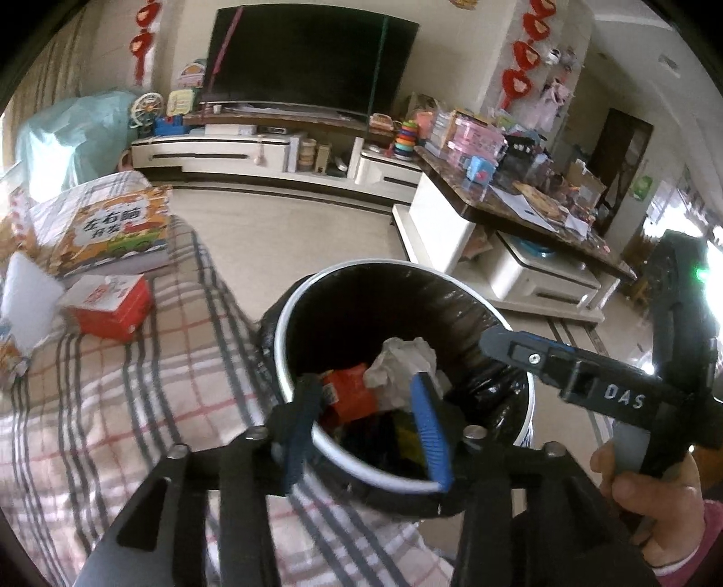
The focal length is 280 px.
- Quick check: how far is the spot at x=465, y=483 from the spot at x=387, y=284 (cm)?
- My estimate is 21.7cm.
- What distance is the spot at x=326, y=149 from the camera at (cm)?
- I'd say 137.1cm.
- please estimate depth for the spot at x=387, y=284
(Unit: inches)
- 10.4in or so.
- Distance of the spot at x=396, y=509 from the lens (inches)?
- 4.9in, roughly.
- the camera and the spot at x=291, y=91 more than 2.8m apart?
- no
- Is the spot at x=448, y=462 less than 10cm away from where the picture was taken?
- yes
